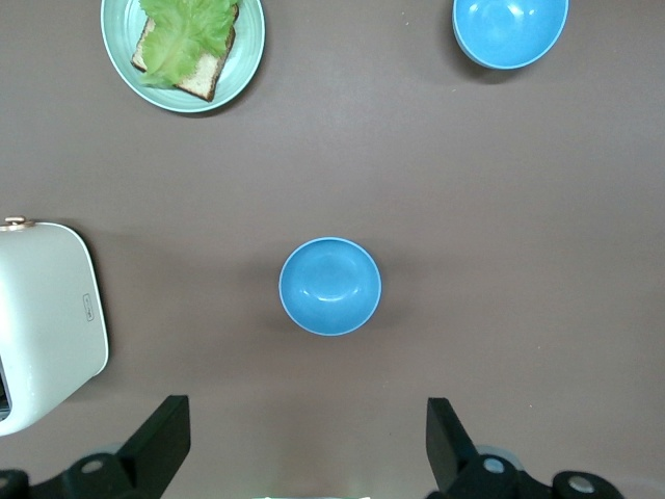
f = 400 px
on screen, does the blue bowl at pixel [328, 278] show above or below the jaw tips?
Above.
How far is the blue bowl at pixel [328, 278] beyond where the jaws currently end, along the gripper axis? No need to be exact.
About 0.41 m.
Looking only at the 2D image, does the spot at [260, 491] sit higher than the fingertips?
No.
